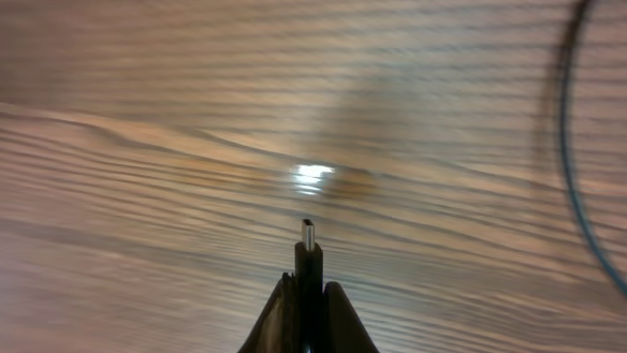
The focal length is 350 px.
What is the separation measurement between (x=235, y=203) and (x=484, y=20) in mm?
162

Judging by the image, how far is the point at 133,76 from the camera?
0.199 metres

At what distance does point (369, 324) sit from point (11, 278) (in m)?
0.232

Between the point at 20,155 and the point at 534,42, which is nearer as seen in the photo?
the point at 534,42

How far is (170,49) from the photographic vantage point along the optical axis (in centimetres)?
19.4

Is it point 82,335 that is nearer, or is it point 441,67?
point 441,67

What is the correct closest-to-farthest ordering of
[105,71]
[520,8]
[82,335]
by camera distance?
1. [520,8]
2. [105,71]
3. [82,335]

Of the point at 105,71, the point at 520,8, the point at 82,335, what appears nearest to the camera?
the point at 520,8

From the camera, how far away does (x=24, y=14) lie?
0.204 m

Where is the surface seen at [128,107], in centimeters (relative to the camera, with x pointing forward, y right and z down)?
(20.2, -10.7, -4.0)

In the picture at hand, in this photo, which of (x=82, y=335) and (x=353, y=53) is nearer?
(x=353, y=53)

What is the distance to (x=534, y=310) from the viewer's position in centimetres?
18.3

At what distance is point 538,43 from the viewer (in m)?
0.166

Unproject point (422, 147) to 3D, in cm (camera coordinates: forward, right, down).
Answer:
(18.1, 5.7, -1.5)

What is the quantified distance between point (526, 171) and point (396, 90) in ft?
0.256

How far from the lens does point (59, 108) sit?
0.684 ft

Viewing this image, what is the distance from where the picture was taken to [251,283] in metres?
0.205

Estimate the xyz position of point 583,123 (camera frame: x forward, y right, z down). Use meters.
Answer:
(0.168, 0.134, -0.026)

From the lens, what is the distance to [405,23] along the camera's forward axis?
0.571ft

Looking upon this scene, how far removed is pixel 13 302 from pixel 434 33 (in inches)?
12.06

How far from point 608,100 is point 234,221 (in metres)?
0.203

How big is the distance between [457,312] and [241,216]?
0.132 metres

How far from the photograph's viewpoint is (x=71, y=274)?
222 mm
